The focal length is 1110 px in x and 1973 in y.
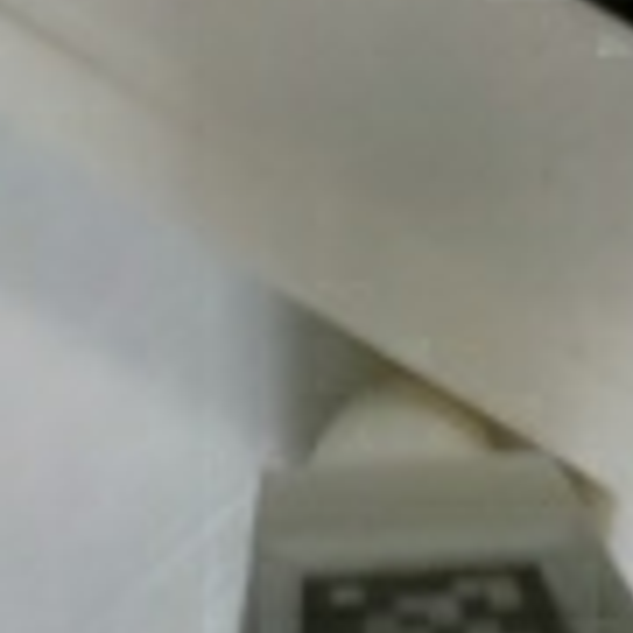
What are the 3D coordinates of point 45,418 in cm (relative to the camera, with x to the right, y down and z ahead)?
(-3.6, 0.8, 15.1)

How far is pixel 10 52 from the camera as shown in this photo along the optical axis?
4.83 inches

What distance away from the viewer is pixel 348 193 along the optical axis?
11.9 centimetres

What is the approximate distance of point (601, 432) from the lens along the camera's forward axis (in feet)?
0.385

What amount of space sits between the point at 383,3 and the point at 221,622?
56mm

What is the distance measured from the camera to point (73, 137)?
0.401ft

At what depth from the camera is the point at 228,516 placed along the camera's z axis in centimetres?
14.8

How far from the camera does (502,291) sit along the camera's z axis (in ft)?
0.387

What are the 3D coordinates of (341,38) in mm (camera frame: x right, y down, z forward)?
(3, -16, 118)

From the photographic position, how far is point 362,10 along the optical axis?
0.118m

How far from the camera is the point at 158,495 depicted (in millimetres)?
149

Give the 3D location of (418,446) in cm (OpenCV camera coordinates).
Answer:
(1.2, 0.8, 12.7)

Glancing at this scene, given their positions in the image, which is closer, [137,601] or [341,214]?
[341,214]

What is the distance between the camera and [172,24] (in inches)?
4.74
